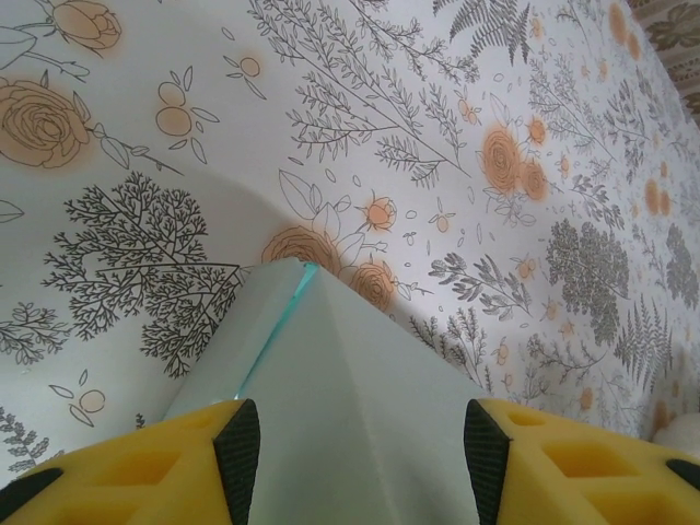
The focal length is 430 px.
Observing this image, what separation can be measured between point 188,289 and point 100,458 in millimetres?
98

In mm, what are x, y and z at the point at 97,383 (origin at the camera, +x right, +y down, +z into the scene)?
(-85, 40, 141)

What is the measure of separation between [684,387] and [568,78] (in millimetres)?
399

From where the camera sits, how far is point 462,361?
255mm

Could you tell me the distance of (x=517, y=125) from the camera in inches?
11.89

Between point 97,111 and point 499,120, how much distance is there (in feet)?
0.786

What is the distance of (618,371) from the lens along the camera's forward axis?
1.282ft

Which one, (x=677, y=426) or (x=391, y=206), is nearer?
(x=391, y=206)

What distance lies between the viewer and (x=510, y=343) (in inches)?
11.24

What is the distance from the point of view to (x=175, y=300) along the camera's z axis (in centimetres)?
15.7

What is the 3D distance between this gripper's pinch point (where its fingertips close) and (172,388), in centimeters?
9.2

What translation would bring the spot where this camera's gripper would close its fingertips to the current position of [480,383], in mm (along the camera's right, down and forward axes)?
(77, 41, 171)

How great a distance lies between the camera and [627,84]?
42.9 centimetres

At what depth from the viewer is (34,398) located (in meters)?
0.130

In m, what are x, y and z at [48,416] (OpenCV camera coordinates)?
(-0.096, 0.048, 0.132)

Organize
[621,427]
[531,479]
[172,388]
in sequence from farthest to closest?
1. [621,427]
2. [172,388]
3. [531,479]

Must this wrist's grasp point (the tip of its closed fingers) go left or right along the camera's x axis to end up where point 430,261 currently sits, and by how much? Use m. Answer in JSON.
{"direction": "right", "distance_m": 0.041}

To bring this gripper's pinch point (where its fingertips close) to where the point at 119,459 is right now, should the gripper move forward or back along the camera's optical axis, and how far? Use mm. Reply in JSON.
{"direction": "back", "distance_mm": 26}

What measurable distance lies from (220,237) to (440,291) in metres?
0.131

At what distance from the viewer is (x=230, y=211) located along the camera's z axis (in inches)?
6.73

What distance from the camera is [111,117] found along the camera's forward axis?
0.146 metres

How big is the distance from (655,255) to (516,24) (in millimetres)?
310

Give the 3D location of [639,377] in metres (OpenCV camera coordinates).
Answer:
(0.285, 0.114, 0.421)

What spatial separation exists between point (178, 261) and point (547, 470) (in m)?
0.138

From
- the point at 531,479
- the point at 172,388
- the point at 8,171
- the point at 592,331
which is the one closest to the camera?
the point at 531,479

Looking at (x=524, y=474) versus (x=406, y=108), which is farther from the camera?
(x=406, y=108)

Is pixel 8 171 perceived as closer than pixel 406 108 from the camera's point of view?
Yes
